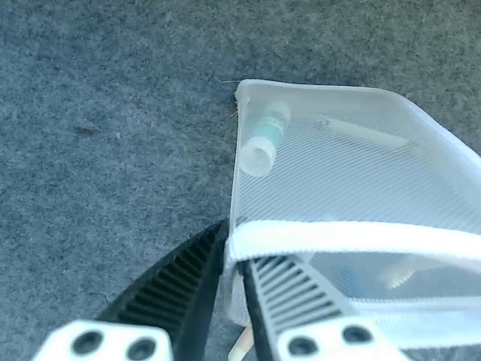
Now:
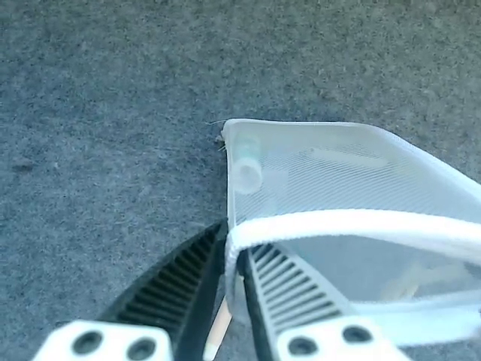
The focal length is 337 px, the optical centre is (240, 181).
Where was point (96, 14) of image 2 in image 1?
out of view
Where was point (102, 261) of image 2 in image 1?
[146, 242]
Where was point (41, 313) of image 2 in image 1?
[77, 280]
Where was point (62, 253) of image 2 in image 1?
[108, 226]
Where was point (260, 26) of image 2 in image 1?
[356, 32]
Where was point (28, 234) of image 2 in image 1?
[77, 199]
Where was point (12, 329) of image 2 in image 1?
[45, 290]
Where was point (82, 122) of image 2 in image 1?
[152, 97]
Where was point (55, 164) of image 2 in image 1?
[118, 134]
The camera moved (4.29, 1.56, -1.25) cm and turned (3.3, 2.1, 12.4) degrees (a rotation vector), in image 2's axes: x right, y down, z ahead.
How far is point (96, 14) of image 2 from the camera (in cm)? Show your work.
Match in image 1: out of view, so can't triangulate
Depth by eye ≈ 32.0 cm
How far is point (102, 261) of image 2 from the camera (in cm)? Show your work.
Match in image 1: (146, 242)
Lens distortion: small
With the camera's turn undone = (146, 242) rotated by (-3.3, -2.1, -12.4) degrees = (149, 284)
Parallax in x = 149 - 102 = 47 px
Pixels from centre = 149 - 240 = -91 px
Depth = (focal length · move right - pixels from centre · move ahead) / parallax = (337 · 4.29 - (-91) · (-1.25)) / 47 = (1445.73 - 113.75) / 47 = 1331.98 / 47 = 28.3 cm
